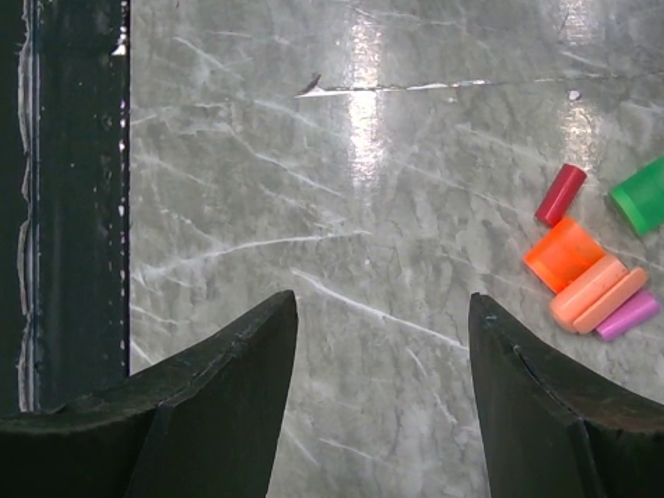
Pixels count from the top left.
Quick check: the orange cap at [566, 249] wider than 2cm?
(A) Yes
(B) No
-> (A)
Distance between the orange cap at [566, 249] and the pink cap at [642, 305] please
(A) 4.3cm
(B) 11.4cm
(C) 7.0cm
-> (A)
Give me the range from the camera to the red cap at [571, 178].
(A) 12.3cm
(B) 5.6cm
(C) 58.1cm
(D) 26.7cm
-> (D)
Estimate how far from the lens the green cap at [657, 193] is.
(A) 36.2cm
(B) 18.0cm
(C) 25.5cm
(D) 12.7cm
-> (C)
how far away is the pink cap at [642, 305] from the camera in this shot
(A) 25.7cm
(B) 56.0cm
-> (A)
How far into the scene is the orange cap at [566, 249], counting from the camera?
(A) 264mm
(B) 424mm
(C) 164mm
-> (A)
